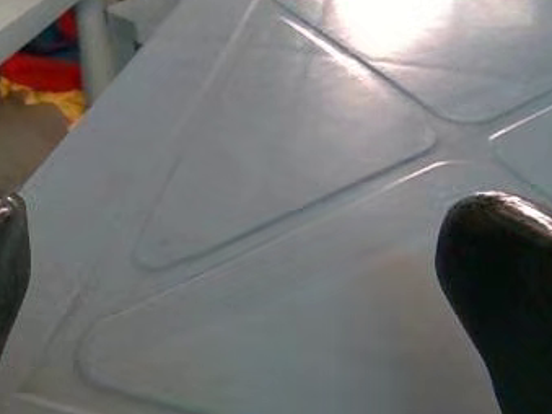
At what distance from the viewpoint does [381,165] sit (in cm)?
16.4

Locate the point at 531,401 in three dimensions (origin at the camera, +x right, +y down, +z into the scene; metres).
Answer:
(0.031, 0.024, 0.085)

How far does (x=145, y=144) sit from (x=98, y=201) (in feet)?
0.086

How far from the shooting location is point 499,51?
0.217 m

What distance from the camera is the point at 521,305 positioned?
0.086 meters

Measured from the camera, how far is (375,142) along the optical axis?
17.2 centimetres

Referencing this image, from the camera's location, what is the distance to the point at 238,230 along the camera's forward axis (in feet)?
0.464

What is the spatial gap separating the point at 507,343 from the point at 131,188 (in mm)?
89

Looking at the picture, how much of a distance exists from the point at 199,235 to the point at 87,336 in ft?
0.110

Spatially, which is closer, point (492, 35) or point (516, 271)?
point (516, 271)

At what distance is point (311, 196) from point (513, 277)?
0.069 metres

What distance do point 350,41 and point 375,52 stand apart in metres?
0.012

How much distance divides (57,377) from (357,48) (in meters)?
0.149

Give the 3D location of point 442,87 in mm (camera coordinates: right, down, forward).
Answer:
(47, -34, 196)

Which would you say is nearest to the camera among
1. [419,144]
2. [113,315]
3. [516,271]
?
[516,271]

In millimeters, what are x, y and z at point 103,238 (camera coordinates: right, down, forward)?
(-36, 7, 136)

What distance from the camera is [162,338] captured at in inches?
4.64

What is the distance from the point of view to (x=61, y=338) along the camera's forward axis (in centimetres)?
11.5

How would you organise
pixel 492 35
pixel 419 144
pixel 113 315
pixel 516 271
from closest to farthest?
pixel 516 271, pixel 113 315, pixel 419 144, pixel 492 35

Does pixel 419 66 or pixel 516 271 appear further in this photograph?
pixel 419 66

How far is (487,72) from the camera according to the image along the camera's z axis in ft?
0.669

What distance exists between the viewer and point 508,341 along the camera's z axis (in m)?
0.090
